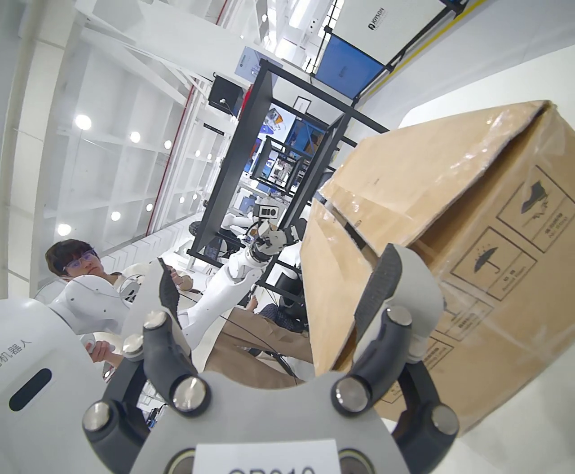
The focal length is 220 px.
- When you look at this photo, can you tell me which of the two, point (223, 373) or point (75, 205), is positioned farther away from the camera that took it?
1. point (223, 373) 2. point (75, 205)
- 2. point (75, 205)
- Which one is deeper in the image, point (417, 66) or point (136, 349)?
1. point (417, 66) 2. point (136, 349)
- 1. point (417, 66)
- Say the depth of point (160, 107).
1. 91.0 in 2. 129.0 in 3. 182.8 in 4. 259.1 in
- 3. 182.8 in
